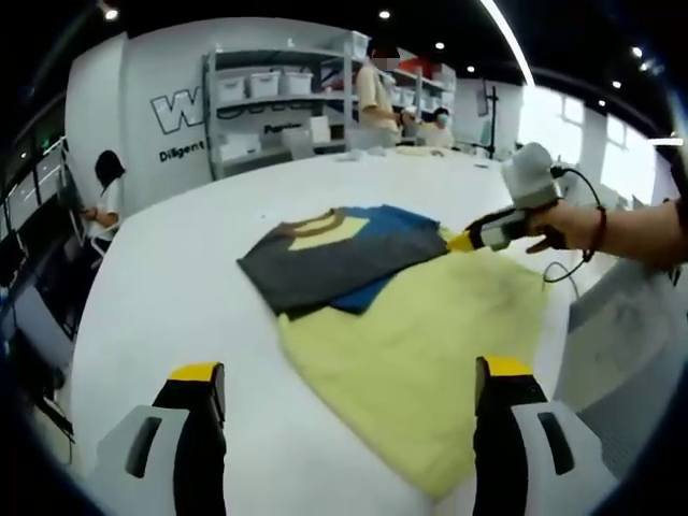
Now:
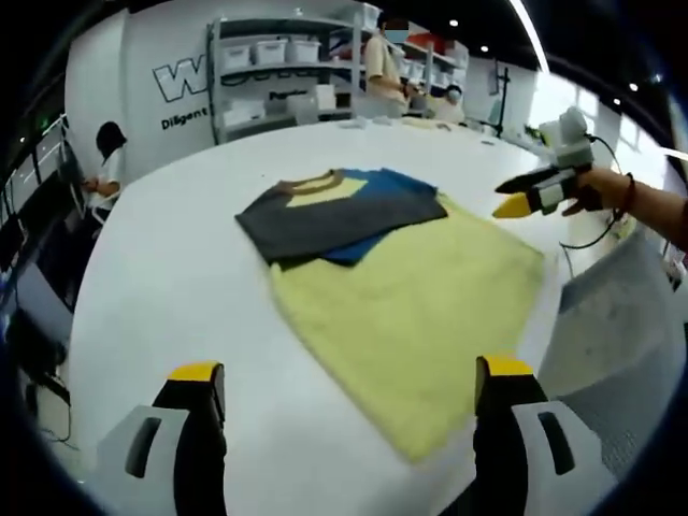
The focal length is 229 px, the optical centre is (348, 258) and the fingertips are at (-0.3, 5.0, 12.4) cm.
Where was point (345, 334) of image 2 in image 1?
[359, 384]
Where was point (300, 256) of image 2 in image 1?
[308, 305]
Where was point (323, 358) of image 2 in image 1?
[337, 408]
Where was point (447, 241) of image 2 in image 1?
[453, 277]
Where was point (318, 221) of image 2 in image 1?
[323, 266]
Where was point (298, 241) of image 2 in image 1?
[304, 288]
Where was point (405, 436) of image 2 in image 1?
[421, 474]
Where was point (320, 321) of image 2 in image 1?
[333, 373]
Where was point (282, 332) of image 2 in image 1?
[294, 385]
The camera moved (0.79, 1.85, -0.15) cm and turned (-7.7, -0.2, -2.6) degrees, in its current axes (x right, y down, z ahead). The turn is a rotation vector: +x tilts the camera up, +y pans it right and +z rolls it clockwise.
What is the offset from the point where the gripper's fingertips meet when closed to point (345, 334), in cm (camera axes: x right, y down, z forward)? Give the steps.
Same point in image 1: (359, 384)
Lens distortion: too large to triangulate
Depth by eye ≈ 19.6 cm
Right of the camera ≈ -0.3 cm
Down from the camera ≈ 6.8 cm
Offset = (right, down, depth) - fingertips = (-0.3, 6.8, 19.6) - (-0.3, 5.0, 12.4) = (0.0, 1.8, 7.2) cm
Is that point where the fingertips would close? no
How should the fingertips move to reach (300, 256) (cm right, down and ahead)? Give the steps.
Same point in image 1: (308, 305)
Lens distortion: small
Corrected for the turn = (308, 305) rotated by (7.7, 0.2, 2.6) degrees = (308, 272)
Parallax in y = 272 - 256 = 16 px
Pixels from centre = 272 - 258 = 14 px
Depth = (focal length × move down - pixels from centre × move ahead) / parallax = (229 × 1.85 - 14 × (-0.15)) / 16 = (423.65 - (-2.1)) / 16 = 425.75 / 16 = 26.6 cm
Right of the camera = (x - centre x) × depth / focal length = (300 - 348) × 26.6 / 229 = -5.6 cm
Down from the camera = (y - centre y) × depth / focal length = (256 - 258) × 26.6 / 229 = -0.2 cm
Offset = (right, down, depth) - fingertips = (-5.6, -0.2, 26.6) - (-0.3, 5.0, 12.4) = (-5.3, -5.2, 14.2) cm
Is that point where the fingertips would close? no
